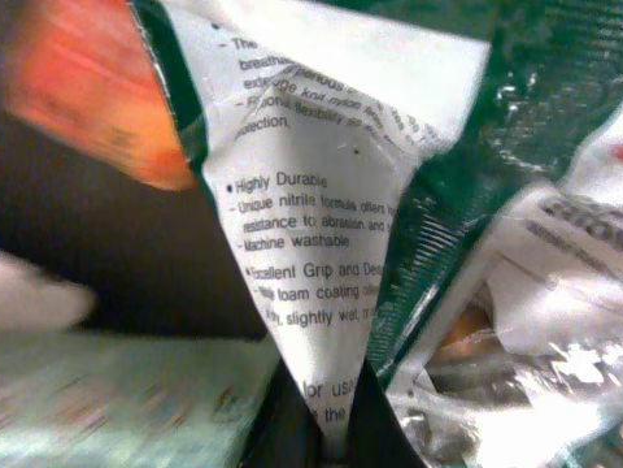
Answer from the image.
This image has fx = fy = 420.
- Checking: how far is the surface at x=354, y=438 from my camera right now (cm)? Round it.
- Close to 7 centimeters.
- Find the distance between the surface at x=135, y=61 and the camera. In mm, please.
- Its depth is about 114 millimeters.
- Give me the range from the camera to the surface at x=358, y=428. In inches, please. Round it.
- Depth: 3 inches.
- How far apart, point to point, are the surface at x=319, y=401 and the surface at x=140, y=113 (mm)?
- The distance is about 89 millimeters.
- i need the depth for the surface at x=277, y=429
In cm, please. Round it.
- Roughly 7 centimeters from the viewpoint.
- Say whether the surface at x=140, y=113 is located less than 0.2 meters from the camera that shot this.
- yes
